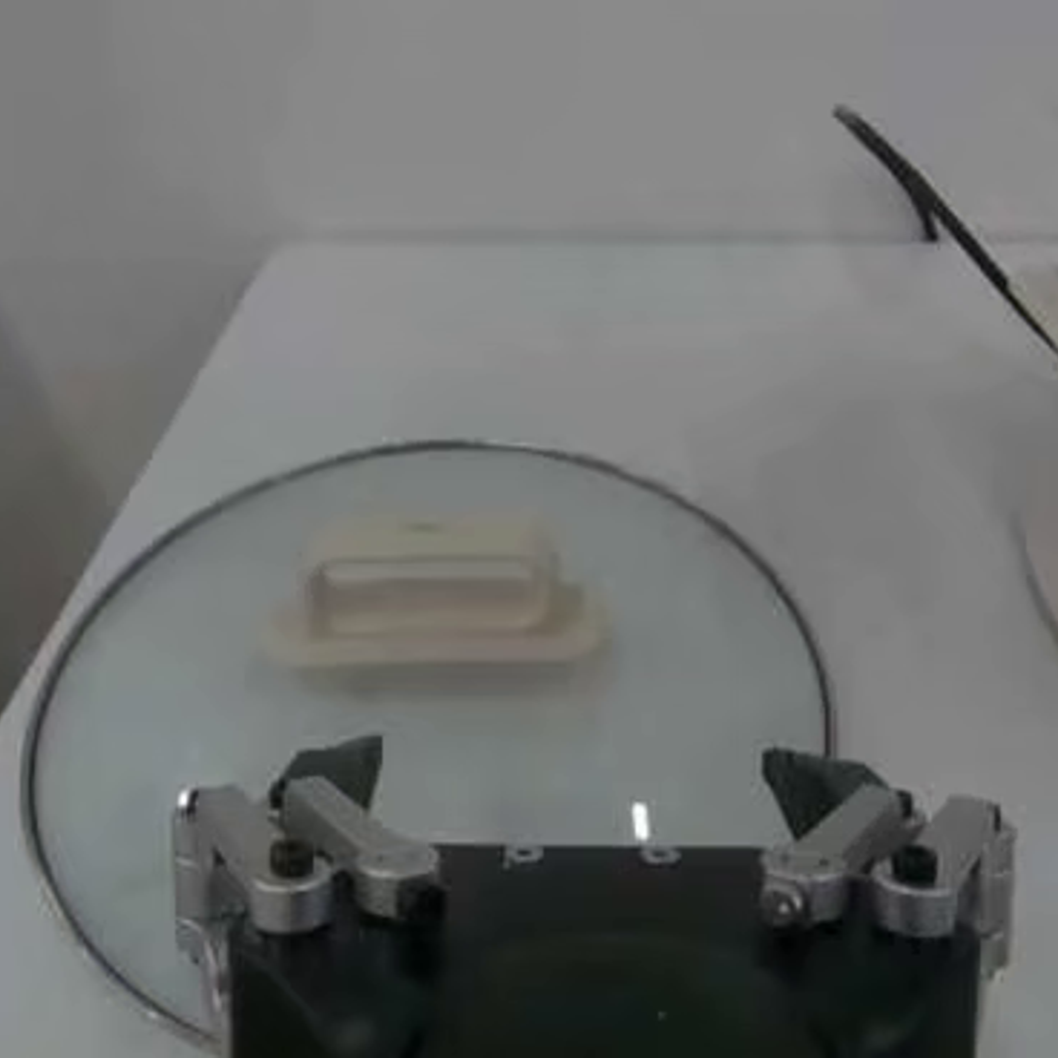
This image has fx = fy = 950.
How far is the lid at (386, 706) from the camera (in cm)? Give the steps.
True span ≈ 28.5 cm
Edge pixels: (26, 827), (773, 577)
Span in pixels = √((773 − 26)² + (827 − 577)²) = 788 px
Distance = focal length × true span / span in pixels = 950 × 28.5 / 788 = 34.4 cm
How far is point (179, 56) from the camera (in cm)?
57.0
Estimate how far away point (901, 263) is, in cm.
62.7
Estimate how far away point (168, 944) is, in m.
0.267
